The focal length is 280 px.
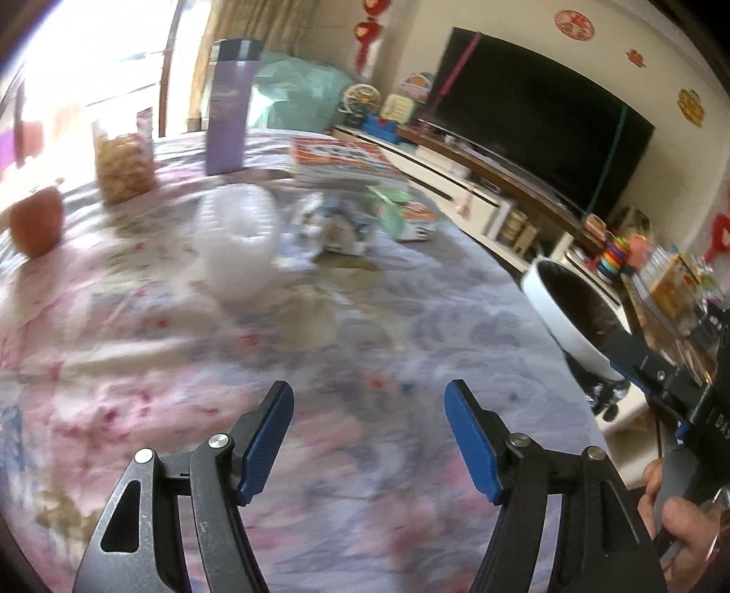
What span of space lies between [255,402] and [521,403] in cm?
18.5

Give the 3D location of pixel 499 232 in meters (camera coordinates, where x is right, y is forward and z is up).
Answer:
(0.660, 1.272, 0.409)

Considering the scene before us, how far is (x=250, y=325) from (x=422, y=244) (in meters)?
0.19

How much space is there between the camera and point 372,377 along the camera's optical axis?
0.17 metres

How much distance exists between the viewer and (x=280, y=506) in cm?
10.9

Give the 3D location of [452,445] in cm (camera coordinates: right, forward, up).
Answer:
(5.1, 15.2, -7.9)

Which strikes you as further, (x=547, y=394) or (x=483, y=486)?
(x=547, y=394)

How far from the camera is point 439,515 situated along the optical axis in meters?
0.12

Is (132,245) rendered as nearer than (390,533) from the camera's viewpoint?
No

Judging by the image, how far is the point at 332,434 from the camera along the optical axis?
0.468 feet

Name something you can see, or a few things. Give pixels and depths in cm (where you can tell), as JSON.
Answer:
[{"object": "crushed bluish wrapper", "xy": [332, 227], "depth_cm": 21.5}, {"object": "apple", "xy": [36, 219]}, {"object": "snack jar", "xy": [122, 164]}, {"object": "purple flask", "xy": [230, 105], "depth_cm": 24.2}, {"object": "small green carton", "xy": [405, 214], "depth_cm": 27.6}]

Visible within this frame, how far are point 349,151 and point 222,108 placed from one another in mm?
218

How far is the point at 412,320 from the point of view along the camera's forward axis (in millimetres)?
212

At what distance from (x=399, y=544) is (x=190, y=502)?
106mm

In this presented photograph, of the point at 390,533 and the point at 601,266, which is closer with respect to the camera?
the point at 390,533

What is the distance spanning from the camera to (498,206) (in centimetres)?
119.6

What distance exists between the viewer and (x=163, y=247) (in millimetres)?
194

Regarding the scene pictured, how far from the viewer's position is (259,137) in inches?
17.47
